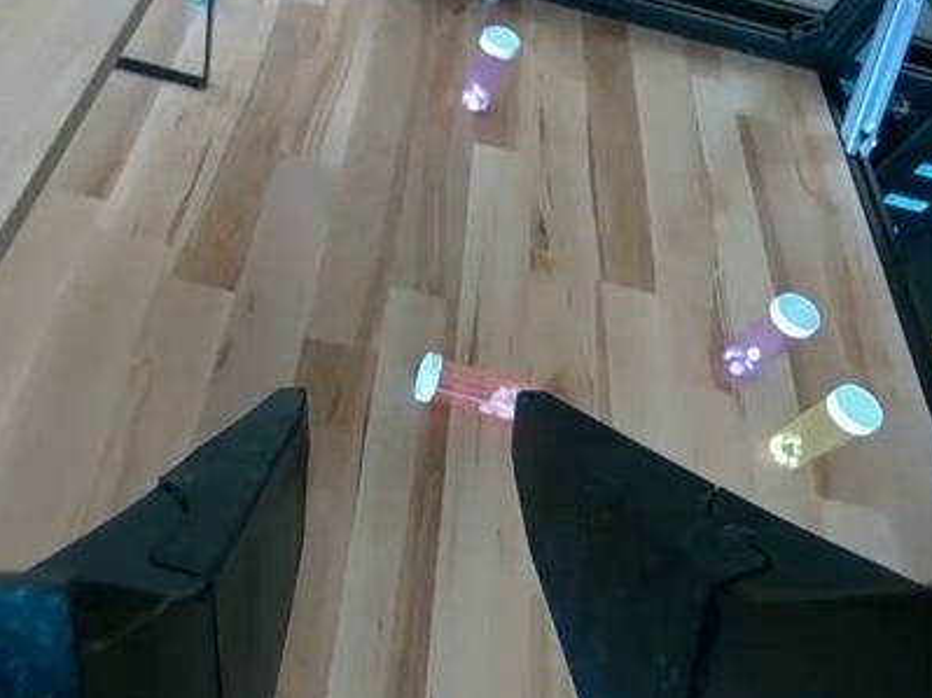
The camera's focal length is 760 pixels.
Operator: Is the gripper going to be short of the pink bottle at pixel <788, 323> even after moving 15cm in the direction it points?
Robot: Yep.
Operator: For alignment with the pink bottle at pixel <788, 323>, would you move the gripper left or right?
Robot: Right.
